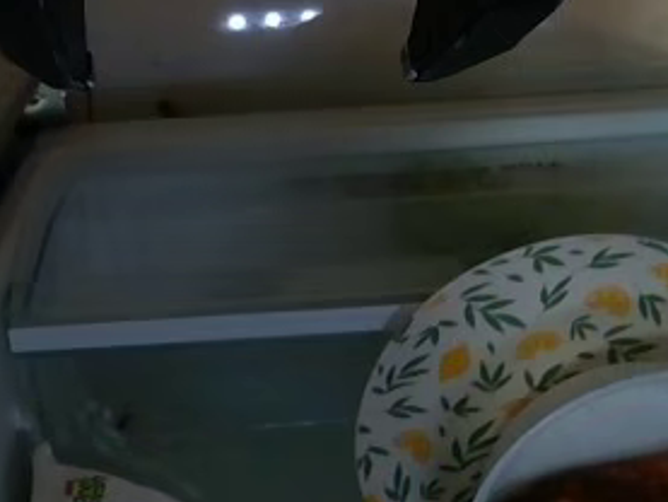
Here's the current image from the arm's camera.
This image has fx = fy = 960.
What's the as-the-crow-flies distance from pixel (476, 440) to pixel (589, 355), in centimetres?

5 cm

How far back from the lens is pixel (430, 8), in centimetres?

11 cm

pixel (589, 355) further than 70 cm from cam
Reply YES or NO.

NO

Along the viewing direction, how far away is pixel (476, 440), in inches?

13 in

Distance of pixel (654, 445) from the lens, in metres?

0.34 m

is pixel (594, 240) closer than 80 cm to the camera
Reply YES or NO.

YES

